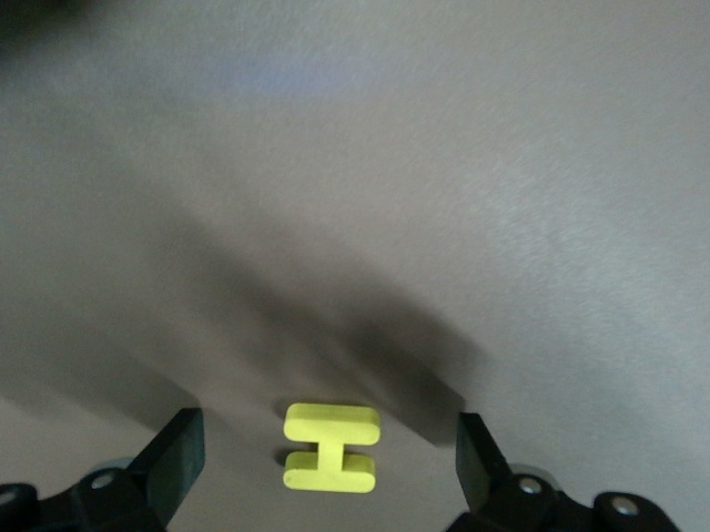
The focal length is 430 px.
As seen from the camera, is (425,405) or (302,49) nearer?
(302,49)

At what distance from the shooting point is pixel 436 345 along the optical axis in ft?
0.455

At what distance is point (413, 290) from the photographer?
0.436 feet

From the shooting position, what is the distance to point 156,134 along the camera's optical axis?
4.64 inches

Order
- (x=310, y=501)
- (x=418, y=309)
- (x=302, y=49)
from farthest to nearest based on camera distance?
(x=310, y=501), (x=418, y=309), (x=302, y=49)

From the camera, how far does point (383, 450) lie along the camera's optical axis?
0.152 m

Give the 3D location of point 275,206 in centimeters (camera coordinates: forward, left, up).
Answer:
(12.5, 2.4, 1.9)

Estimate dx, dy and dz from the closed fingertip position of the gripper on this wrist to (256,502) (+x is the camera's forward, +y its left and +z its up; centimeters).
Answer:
(-0.6, 2.7, -2.4)

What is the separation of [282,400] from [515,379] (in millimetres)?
78

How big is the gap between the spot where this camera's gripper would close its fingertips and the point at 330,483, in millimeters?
20

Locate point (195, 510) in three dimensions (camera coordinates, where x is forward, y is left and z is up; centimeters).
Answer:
(16.0, 6.1, -9.0)

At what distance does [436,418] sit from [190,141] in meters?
0.117

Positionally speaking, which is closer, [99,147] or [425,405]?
[99,147]

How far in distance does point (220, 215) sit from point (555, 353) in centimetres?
11.4

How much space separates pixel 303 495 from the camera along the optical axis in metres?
0.158

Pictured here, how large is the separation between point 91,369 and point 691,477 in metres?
0.214

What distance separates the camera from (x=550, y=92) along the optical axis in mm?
116

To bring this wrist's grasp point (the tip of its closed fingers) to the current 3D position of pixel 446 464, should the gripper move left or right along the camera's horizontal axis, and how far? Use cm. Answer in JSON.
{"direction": "right", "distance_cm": 4.2}

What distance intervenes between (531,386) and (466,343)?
0.094ft

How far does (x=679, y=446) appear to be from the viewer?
0.151 metres

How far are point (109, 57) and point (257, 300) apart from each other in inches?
3.03

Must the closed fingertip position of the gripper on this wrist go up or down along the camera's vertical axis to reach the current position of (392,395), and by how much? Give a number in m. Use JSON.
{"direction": "up", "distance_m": 0.020}

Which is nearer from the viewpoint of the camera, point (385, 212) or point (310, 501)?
point (385, 212)

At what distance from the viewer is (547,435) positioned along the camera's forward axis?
0.150 m

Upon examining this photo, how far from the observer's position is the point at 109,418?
5.78 inches

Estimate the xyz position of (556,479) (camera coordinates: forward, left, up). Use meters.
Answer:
(0.156, -0.072, -0.076)

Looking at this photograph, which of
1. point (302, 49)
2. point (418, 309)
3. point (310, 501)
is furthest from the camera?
point (310, 501)
